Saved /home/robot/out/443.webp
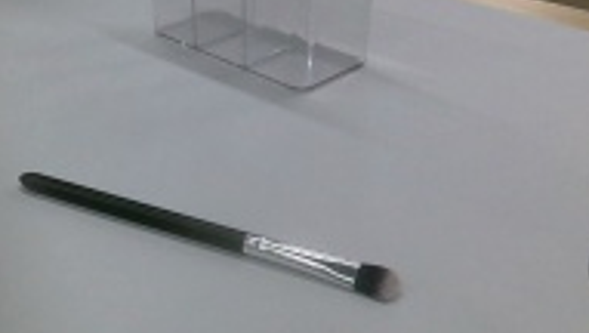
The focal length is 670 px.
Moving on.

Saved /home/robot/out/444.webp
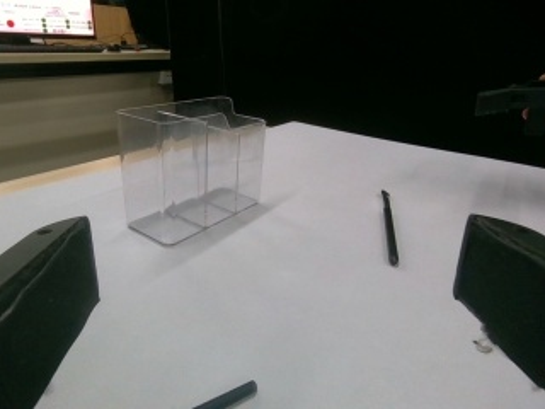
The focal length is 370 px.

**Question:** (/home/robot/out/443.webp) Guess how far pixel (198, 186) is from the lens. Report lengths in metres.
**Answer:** 0.275

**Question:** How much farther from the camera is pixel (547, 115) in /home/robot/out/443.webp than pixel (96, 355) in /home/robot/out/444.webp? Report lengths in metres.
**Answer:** 0.152

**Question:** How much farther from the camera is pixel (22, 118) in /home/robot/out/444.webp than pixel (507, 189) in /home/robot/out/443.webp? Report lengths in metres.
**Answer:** 1.038

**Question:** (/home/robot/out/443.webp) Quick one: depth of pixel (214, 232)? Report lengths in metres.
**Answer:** 0.242

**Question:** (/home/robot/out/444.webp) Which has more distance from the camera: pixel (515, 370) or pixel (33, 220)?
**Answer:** pixel (33, 220)

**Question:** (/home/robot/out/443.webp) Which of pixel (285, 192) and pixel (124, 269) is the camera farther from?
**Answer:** pixel (285, 192)

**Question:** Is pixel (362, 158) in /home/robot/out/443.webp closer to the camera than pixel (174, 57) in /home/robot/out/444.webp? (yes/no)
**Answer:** yes

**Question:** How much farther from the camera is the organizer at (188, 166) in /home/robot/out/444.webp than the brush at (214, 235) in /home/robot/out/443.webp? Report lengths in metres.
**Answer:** 0.038

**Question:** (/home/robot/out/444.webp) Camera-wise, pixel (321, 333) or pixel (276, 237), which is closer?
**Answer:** pixel (321, 333)

